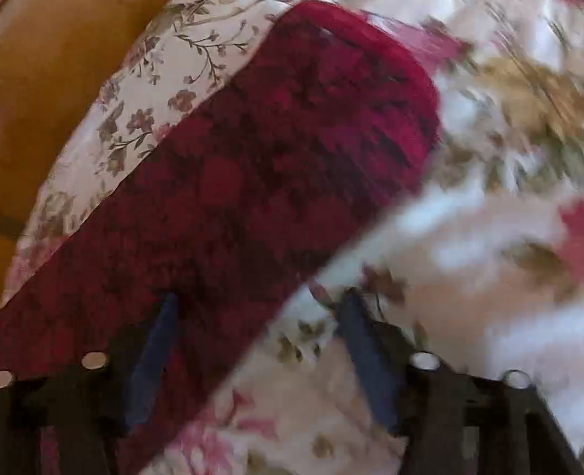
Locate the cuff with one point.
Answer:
(366, 61)

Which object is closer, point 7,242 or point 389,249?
point 389,249

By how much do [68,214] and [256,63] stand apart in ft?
0.506

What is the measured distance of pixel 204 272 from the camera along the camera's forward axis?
125mm

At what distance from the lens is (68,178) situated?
198 mm

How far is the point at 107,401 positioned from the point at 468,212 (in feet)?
0.357

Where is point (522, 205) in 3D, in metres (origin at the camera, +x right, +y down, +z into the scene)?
(0.070, -0.008, 0.083)

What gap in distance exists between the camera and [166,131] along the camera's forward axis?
15.7 centimetres

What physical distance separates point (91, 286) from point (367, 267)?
0.132 m

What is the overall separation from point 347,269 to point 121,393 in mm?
75

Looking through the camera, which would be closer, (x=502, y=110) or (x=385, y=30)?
(x=502, y=110)

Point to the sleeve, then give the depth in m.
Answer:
[257, 154], 0.126 m

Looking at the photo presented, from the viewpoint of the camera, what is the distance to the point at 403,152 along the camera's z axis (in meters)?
0.104

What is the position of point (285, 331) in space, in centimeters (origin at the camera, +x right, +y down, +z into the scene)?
(-0.2, 3.1, 10.8)

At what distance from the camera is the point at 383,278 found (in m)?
0.099

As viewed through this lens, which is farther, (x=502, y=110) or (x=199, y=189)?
(x=199, y=189)

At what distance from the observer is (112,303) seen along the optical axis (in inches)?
5.41

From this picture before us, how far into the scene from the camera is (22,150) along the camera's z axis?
0.240 meters

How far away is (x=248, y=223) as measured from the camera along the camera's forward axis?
12.2 centimetres
